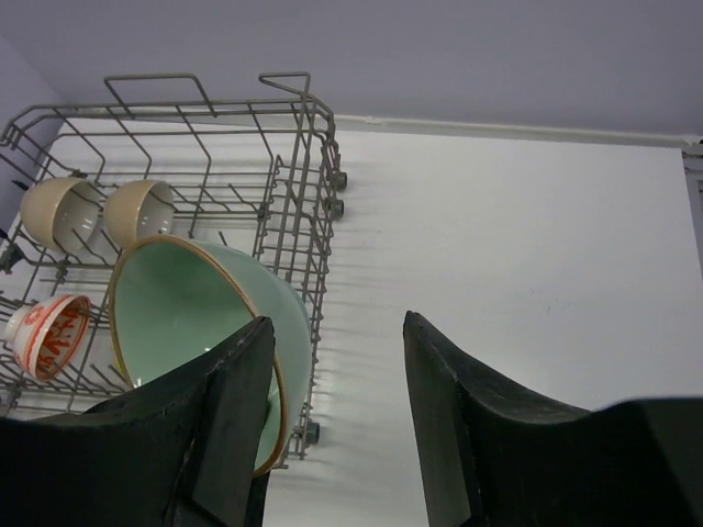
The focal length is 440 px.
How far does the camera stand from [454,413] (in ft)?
0.240

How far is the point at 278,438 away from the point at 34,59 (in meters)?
0.908

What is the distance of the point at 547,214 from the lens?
2.125 ft

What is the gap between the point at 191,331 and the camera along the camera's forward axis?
0.243 meters

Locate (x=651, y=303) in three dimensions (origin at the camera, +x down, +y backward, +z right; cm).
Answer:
(4.9, -57.9, 40.2)

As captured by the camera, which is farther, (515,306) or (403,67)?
(403,67)

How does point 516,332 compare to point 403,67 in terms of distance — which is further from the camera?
point 403,67

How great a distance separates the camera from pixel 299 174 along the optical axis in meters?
0.707

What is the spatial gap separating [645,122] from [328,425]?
2.170ft

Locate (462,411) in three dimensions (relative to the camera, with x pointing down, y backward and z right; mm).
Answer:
(23, -68, 17)

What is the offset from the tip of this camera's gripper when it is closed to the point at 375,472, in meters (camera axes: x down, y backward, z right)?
(0.234, -0.383, 0.031)

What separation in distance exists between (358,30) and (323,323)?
418 millimetres

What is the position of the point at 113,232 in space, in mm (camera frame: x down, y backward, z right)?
(-47, -587, -327)

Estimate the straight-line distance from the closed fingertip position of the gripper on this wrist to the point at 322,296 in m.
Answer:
0.478

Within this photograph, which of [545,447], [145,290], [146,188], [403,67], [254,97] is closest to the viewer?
[545,447]

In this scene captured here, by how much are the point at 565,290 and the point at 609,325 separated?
0.070 metres

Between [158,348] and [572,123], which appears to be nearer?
[158,348]

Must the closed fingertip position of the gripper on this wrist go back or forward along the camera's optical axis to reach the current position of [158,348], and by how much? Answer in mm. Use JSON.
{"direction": "forward", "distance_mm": 87}

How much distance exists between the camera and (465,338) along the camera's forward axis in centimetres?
58.6

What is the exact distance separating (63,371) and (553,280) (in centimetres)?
67.8

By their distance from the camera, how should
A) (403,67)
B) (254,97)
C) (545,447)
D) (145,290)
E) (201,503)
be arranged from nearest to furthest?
(545,447), (201,503), (145,290), (403,67), (254,97)

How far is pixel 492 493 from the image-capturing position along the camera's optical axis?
2.49 inches

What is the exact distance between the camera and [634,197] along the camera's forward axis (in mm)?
644

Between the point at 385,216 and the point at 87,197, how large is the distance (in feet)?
1.511

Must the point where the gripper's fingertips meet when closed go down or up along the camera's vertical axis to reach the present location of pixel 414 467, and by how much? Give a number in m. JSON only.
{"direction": "down", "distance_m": 0.227}

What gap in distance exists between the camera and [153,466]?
0.200 feet

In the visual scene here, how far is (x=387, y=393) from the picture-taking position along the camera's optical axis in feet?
1.865
